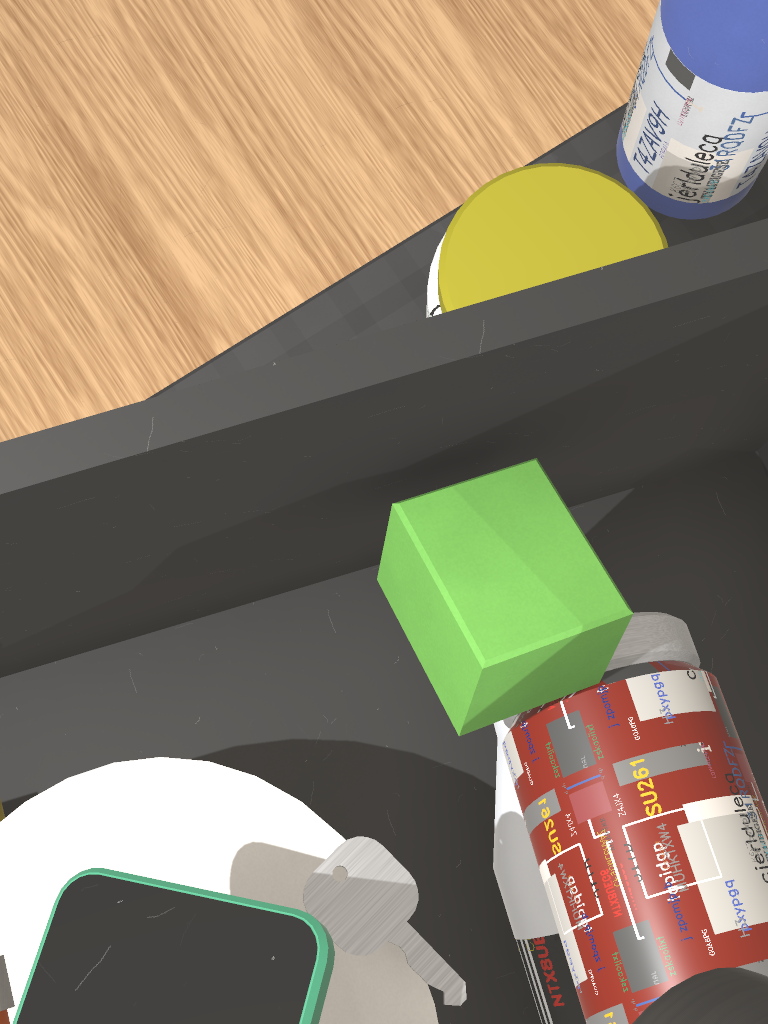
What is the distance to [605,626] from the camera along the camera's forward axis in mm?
362

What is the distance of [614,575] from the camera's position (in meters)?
0.515

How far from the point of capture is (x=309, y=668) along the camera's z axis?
0.510 metres

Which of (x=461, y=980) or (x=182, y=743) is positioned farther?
(x=182, y=743)

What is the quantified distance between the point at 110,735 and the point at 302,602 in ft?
0.268

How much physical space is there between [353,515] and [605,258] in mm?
105

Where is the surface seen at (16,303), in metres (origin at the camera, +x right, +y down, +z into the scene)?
(-0.361, -0.205, 1.414)

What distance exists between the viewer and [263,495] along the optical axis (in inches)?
14.53

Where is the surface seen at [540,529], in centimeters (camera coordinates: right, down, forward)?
(4.1, 0.5, 37.3)

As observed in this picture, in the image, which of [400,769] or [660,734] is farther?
[400,769]

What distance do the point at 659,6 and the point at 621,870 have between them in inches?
10.60

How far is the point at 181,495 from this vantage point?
1.133 feet

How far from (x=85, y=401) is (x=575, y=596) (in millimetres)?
1091

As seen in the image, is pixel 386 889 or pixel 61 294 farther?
pixel 61 294

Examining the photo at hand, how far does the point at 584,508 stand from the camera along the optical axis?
0.520m

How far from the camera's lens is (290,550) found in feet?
1.465

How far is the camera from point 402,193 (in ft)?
4.698
